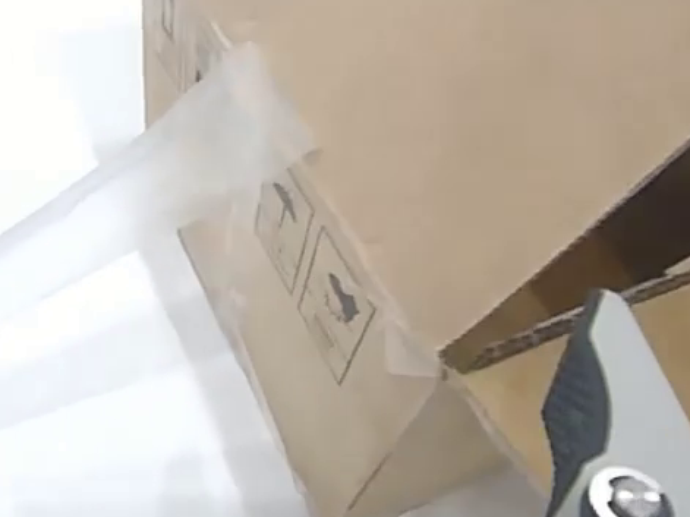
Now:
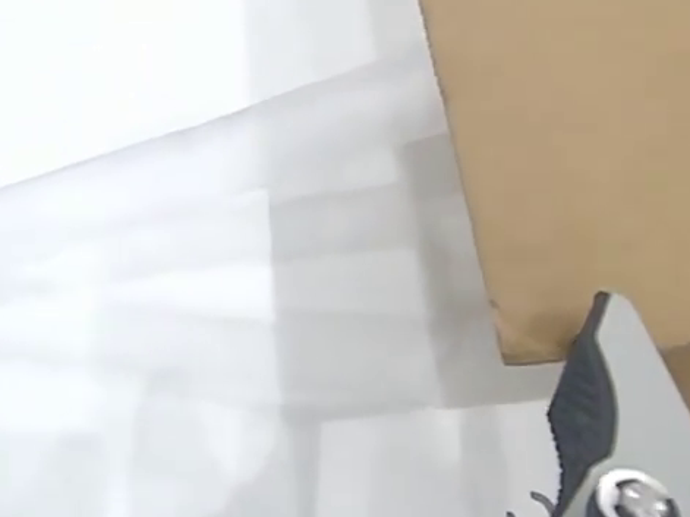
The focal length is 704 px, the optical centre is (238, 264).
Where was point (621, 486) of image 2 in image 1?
on the gripper
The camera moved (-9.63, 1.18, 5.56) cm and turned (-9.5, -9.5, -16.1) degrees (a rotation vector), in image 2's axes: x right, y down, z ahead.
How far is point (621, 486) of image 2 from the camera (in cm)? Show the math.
In image 1: it moves with the camera, so can't triangulate
Depth ≈ 8.7 cm
